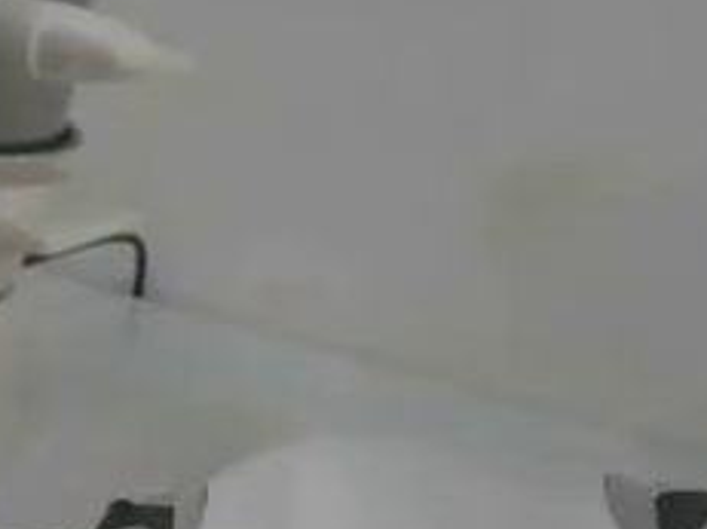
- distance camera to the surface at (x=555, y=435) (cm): 66
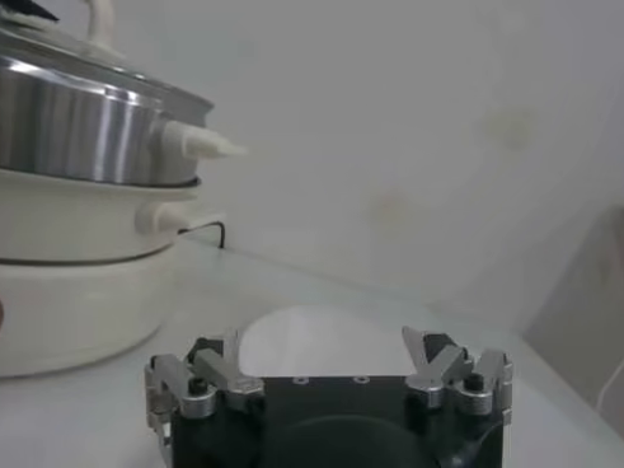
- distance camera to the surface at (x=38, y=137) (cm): 24
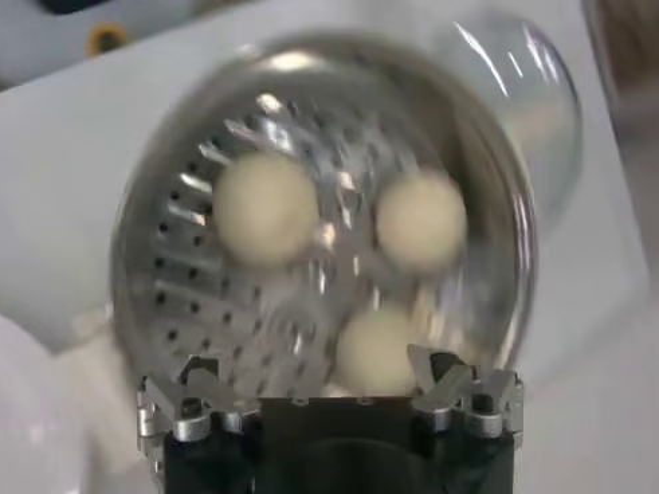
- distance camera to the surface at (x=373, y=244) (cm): 36
